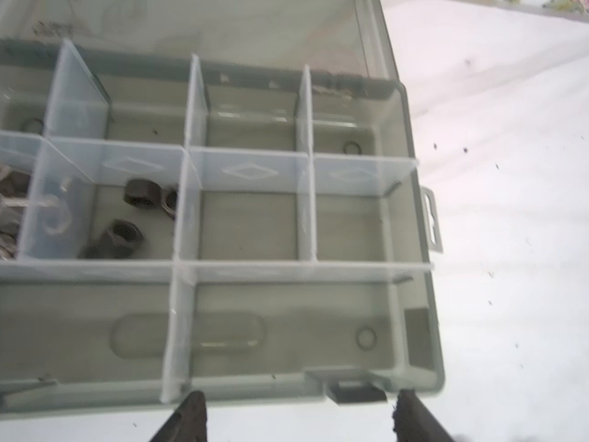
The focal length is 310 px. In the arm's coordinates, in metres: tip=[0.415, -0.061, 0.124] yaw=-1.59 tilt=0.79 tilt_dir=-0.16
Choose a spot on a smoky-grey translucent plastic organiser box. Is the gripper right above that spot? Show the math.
Smoky-grey translucent plastic organiser box: pixel (427, 348)
Spot straight below the gripper: (273, 374)
Error right in the picture ≈ 0.091 m
Error up in the picture ≈ 0.016 m
Picture right, in the arm's axes = (cos(yaw), sin(yaw)) = (cos(-1.59), sin(-1.59)) = (-0.019, -1.000)
Picture up, in the arm's axes = (-sin(yaw), cos(yaw)) = (1.000, -0.019)
Move = error right × picture right + error up × picture up = 0.091 × (-0.019, -1.000) + 0.016 × (1.000, -0.019) = (0.014, -0.091) m
Goal = tip + move = (0.415, -0.061) + (0.014, -0.091) = (0.429, -0.152) m
Length of the move = √(0.014² + (-0.091)²) = 0.092 m
Lined up (within 0.02 m)? 0.092 ≥ 0.02, so no
